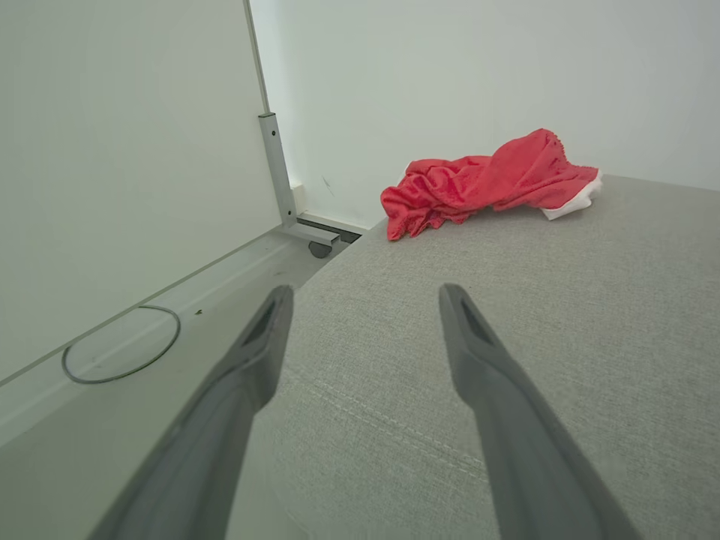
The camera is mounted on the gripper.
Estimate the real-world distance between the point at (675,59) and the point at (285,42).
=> 79.9 centimetres
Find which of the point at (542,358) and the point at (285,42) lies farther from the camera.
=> the point at (285,42)
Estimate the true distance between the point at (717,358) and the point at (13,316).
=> 87.7 centimetres
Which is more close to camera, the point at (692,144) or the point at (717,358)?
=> the point at (717,358)
